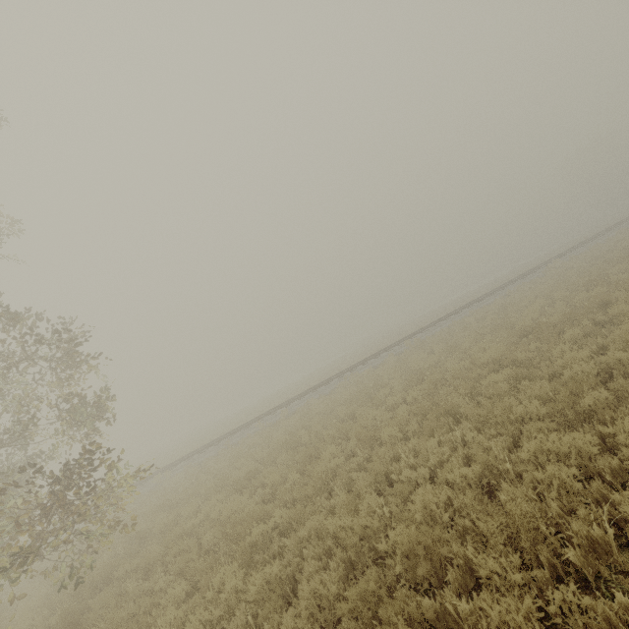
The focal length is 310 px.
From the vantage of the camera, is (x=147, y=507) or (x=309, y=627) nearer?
(x=309, y=627)

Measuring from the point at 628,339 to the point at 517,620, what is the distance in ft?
19.8

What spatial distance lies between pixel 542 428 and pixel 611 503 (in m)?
1.57

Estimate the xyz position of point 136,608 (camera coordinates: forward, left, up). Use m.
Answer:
(6.46, 3.66, -6.04)

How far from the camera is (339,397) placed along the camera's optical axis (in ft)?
58.2

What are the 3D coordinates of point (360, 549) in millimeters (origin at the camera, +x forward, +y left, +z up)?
(4797, -697, -3590)

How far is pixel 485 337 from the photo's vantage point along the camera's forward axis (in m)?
14.1

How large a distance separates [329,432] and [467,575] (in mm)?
7581

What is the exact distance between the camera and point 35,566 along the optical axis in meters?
14.3

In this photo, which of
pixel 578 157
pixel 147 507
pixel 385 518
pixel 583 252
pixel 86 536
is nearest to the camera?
pixel 385 518

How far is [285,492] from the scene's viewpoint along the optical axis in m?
8.09

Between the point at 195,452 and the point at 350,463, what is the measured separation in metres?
16.8

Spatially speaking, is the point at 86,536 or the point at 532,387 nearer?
the point at 532,387

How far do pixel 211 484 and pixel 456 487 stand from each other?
418 inches

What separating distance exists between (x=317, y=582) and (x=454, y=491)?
2461 millimetres

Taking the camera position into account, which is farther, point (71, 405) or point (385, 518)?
point (71, 405)

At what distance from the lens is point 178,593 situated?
19.6ft

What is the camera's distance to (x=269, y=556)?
6.06m

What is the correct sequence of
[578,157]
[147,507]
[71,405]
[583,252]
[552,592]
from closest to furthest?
1. [552,592]
2. [71,405]
3. [147,507]
4. [583,252]
5. [578,157]

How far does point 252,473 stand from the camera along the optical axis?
1103 cm

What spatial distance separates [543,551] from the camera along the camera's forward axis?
342 cm

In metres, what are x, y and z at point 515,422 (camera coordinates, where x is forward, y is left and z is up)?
(6.19, -3.95, -2.12)

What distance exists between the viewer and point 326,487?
7.68 meters
